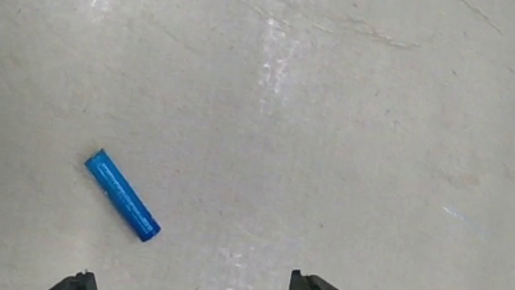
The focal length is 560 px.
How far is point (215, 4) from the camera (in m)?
0.25
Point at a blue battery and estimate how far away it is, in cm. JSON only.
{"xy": [101, 167], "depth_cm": 22.9}
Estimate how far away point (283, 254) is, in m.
0.26
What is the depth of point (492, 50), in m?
0.30
